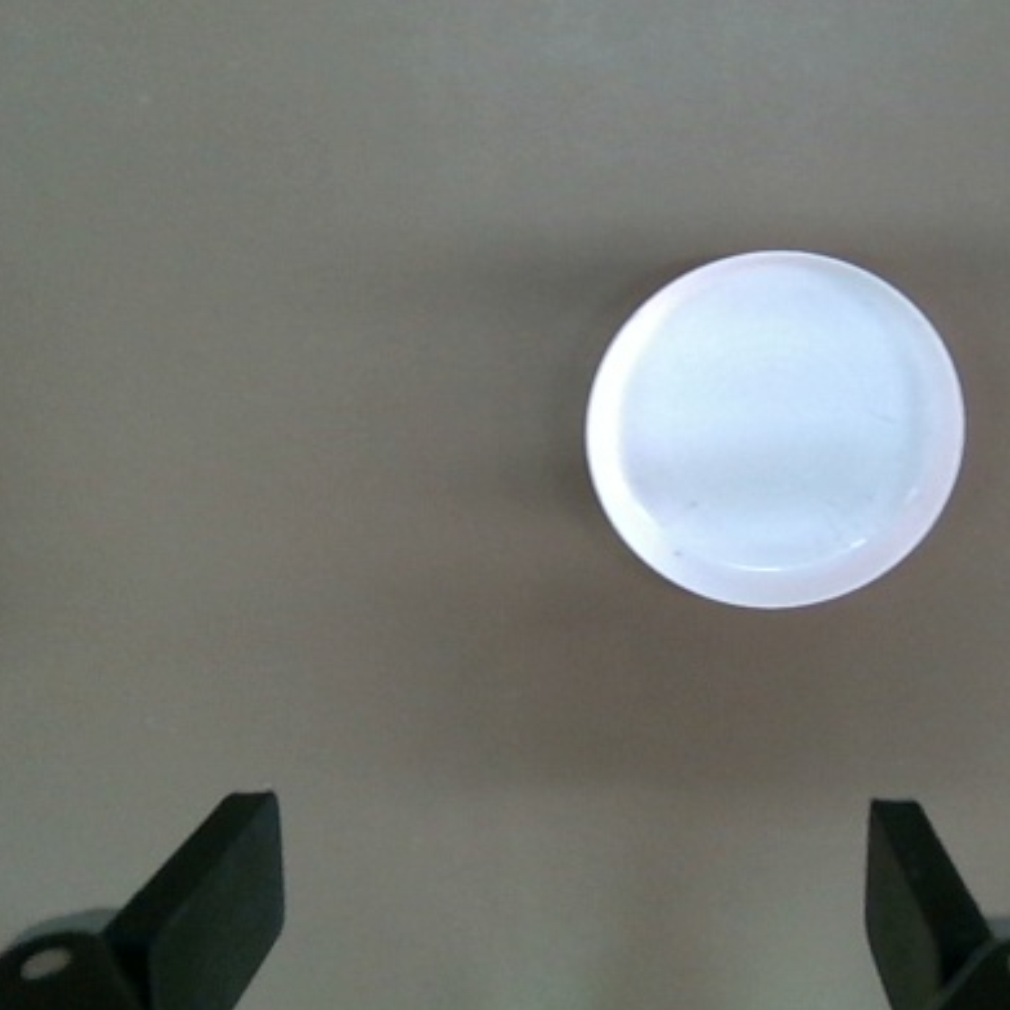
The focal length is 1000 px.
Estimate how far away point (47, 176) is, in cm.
48.9
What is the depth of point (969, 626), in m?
0.543
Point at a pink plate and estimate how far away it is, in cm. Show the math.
Location: (778, 432)
Endpoints: (585, 430), (964, 430)
Span in pixels = 964 - 585 = 379 px
Real span ~ 18.8 cm
Depth = focal length * real span / span in pixels = 1000 * 18.8 / 379 = 49.6 cm
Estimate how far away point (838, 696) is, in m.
0.560
